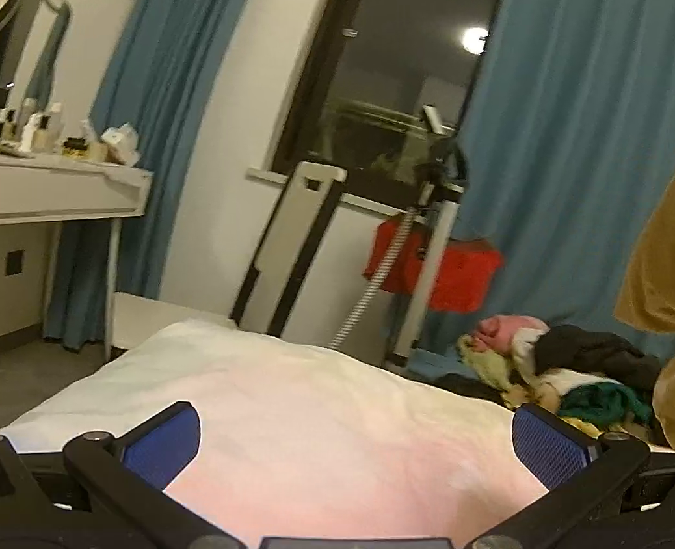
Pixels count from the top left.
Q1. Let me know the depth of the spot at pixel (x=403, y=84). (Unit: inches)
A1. 72.4 inches

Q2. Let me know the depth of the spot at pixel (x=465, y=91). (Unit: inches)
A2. 70.0 inches

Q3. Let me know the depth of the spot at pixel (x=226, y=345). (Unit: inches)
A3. 23.7 inches

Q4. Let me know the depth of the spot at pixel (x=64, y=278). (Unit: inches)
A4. 71.9 inches

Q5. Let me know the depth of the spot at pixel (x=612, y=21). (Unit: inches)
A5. 56.5 inches

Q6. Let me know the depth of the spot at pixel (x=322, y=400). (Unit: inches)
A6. 21.5 inches

